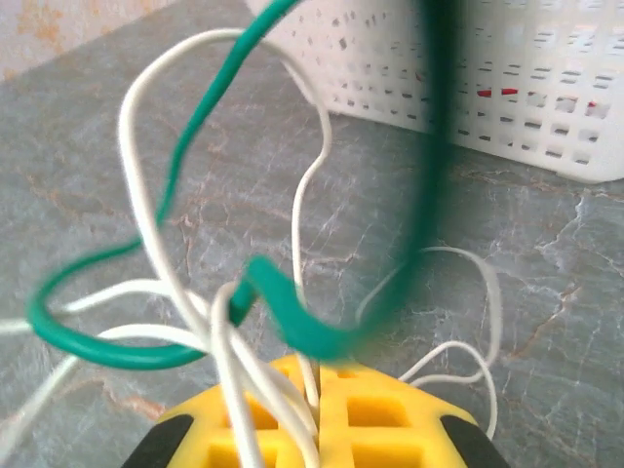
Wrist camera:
1. I'd like the distance from the camera to the grey table at (546,243). Answer in inches. No need to be exact. Return JSON.
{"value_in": 6}
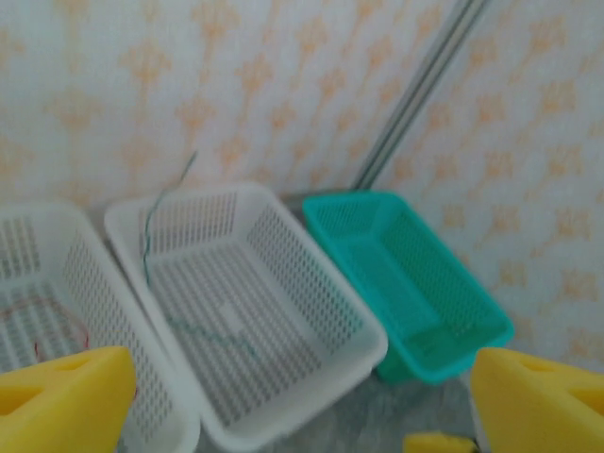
2. I'd like the distance from the camera to the spot at (398,120). Answer in inches. No need to be exact. Return JSON.
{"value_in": 29}
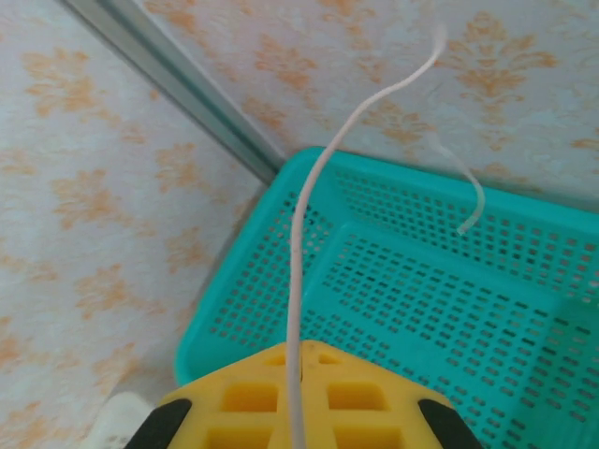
3. I'd like the distance from the camera to the teal basket at (253,272). Answer in inches. No need to be exact. Return JSON.
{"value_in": 15}
